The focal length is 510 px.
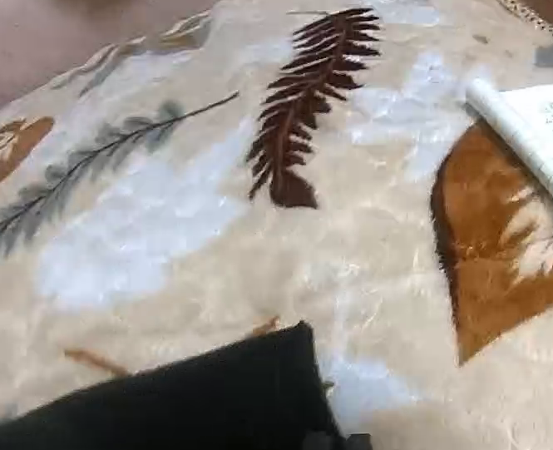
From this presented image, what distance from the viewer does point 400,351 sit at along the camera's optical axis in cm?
15.7

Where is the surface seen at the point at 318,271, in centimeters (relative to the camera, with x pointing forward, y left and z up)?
(18.4, -1.5, -1.7)

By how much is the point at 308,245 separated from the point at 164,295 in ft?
0.196

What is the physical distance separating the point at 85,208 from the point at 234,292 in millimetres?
113

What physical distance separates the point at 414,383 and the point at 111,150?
8.76 inches

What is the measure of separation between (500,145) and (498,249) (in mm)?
63

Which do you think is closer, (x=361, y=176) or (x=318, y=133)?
(x=361, y=176)

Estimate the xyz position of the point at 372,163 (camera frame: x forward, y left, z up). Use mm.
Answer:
(221, -41, 28)

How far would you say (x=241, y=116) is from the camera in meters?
0.276

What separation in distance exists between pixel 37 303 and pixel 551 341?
0.698 ft

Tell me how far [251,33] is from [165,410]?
0.297 m

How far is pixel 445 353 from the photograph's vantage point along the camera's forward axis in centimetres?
15.3

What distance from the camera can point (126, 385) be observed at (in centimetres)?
15.9

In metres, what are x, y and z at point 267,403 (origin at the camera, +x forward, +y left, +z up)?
(0.143, 0.003, -0.052)

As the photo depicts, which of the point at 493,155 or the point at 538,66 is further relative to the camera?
the point at 538,66

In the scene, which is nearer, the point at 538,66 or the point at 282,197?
the point at 282,197

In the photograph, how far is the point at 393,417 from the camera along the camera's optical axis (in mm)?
142

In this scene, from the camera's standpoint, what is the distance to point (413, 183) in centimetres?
20.8

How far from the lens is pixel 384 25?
32.7 centimetres

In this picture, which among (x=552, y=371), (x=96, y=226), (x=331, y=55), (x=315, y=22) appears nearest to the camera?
(x=552, y=371)

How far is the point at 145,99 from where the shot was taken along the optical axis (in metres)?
0.333

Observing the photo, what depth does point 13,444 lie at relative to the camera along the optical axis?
0.155 meters

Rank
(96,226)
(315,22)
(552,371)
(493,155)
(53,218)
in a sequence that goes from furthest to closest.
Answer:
(315,22) > (53,218) > (96,226) > (493,155) > (552,371)
